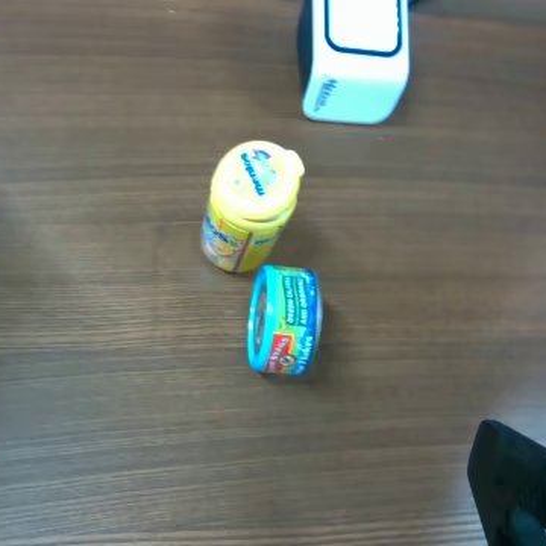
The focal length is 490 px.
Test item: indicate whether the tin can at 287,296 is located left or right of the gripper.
right
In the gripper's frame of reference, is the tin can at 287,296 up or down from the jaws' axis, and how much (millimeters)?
down by 77
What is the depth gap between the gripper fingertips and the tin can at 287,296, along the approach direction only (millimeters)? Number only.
202
